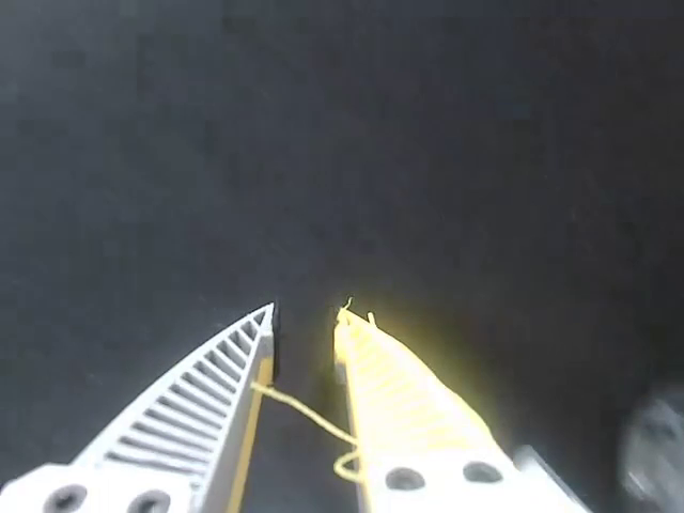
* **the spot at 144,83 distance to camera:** 0.23 meters.
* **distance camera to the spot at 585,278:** 0.16 meters.
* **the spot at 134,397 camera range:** 0.17 meters.
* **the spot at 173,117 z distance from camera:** 0.22 meters.
